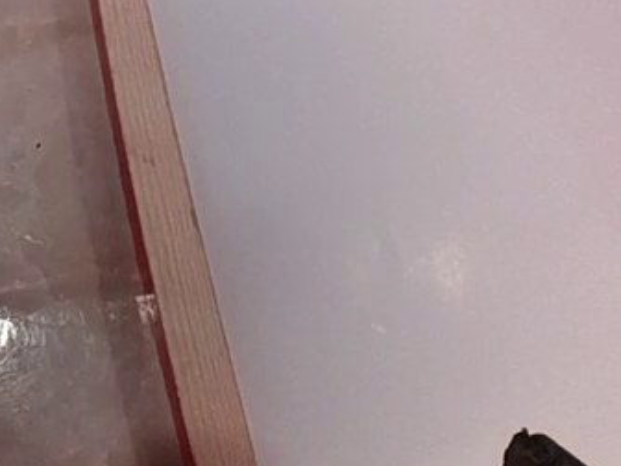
Along the viewing direction, how far away is the spot at (320, 446)? Answer in m. Tell me briefly.
0.185 m or so.
Which is at a greater distance from the camera, the spot at (276, 8) or the spot at (202, 285)? Answer in a sentence.
I think the spot at (276, 8).
How far are the spot at (531, 418) and the spot at (320, 446) from each other? Answer in m. Tell me briefly.
Looks like 0.079 m.
Would the spot at (531, 418) be more than 0.11 m from the camera in this shot? Answer yes or no.
Yes.
